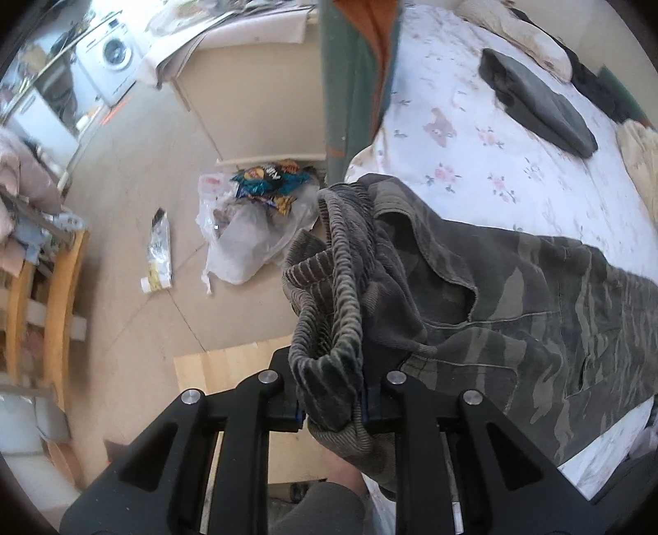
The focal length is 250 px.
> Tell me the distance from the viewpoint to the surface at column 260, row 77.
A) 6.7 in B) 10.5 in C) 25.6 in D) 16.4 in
D)
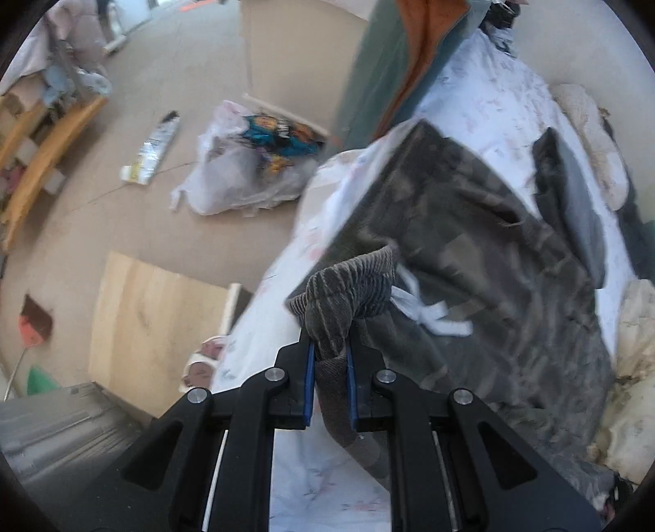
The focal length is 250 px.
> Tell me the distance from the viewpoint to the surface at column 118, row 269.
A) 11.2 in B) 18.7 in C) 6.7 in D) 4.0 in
B)
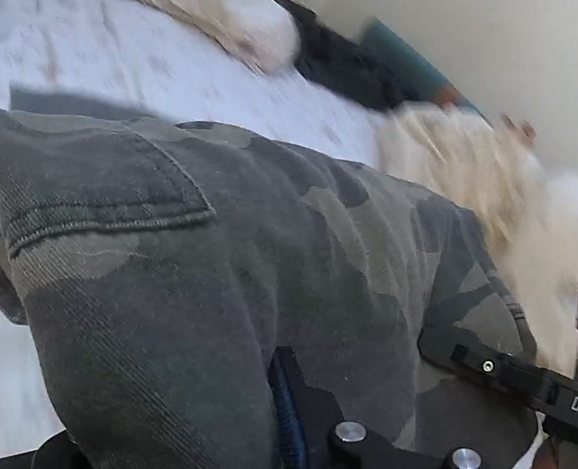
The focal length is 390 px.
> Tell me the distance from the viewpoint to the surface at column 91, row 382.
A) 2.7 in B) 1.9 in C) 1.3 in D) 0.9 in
A)
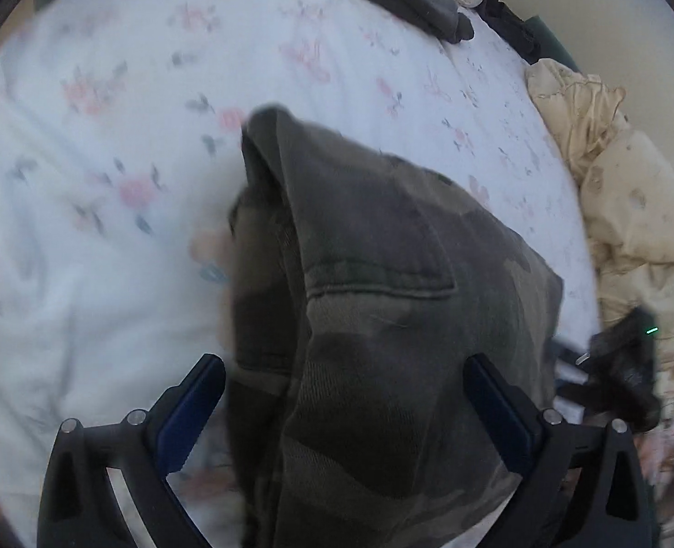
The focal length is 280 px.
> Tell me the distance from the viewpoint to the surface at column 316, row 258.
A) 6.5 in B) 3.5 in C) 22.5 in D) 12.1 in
B)
